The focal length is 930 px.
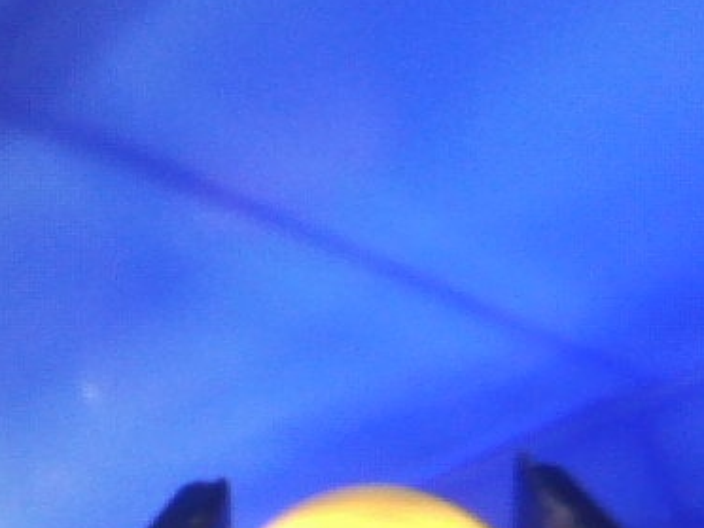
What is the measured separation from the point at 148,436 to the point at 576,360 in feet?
0.227

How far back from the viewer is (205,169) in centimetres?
9.2

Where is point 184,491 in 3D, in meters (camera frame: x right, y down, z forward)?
(-0.019, 0.026, 0.108)

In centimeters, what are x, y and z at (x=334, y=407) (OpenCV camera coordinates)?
(-0.3, 2.3, 14.8)

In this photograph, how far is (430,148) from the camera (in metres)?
0.096

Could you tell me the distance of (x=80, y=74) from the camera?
0.259 feet

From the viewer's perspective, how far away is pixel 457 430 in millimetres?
167

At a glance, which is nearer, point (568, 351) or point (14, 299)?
point (14, 299)

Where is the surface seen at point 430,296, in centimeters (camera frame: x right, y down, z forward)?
(1.0, 0.4, 12.3)

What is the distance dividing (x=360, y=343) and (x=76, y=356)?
38mm

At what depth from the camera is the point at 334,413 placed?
150 millimetres

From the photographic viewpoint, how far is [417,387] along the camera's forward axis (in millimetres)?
147

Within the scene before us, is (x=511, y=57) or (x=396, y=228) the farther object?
(x=396, y=228)

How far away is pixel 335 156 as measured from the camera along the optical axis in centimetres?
9.4

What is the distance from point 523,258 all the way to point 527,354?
0.030m

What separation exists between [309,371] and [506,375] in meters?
0.035

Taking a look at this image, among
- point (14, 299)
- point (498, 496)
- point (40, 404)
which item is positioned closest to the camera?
point (14, 299)

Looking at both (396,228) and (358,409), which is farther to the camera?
(358,409)

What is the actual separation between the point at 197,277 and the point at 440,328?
3.9 centimetres

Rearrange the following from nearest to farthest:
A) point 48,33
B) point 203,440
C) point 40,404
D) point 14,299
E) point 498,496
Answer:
point 48,33
point 14,299
point 40,404
point 203,440
point 498,496

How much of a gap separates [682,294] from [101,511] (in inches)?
4.18

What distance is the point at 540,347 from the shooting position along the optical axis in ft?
0.471

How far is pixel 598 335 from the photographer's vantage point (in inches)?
5.65
